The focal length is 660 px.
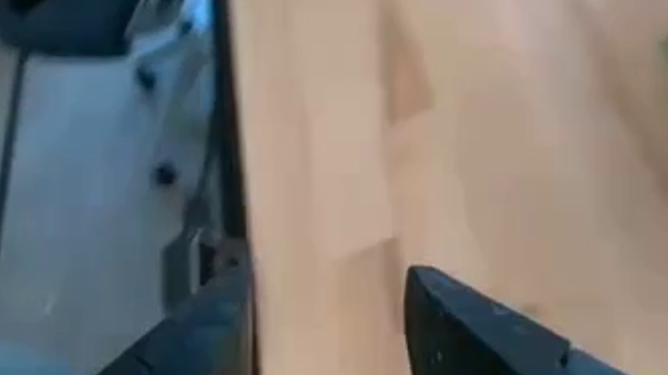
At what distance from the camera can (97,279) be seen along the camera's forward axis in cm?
178.3

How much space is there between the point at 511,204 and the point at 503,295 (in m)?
0.047

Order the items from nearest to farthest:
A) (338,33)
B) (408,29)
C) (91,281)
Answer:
(408,29)
(338,33)
(91,281)

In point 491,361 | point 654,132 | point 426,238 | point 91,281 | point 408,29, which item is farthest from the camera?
point 91,281

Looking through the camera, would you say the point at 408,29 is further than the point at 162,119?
No

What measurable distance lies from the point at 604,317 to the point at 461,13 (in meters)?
0.199

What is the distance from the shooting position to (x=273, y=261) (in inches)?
15.62

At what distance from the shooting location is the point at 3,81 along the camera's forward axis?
2580 mm

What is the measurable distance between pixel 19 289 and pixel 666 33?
201.7 centimetres

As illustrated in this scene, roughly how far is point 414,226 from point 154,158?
1.616 metres

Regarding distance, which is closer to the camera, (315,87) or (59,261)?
(315,87)

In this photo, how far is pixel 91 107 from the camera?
7.074ft

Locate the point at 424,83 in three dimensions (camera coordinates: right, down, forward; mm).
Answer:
(53, -62, 394)

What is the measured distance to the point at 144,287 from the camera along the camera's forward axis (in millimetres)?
1676

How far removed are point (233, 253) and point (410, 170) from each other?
115 mm

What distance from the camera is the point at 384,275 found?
1.169ft

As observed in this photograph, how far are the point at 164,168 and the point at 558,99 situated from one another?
1.571 m

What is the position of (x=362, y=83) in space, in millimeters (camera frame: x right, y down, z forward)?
(17, -66, 419)

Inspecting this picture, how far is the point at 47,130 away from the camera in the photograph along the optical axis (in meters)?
2.242

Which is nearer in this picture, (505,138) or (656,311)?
(656,311)

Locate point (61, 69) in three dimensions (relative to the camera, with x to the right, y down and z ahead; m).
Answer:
(-1.028, -0.445, 2.367)

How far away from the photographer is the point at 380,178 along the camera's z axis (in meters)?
0.382

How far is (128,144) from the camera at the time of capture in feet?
6.432
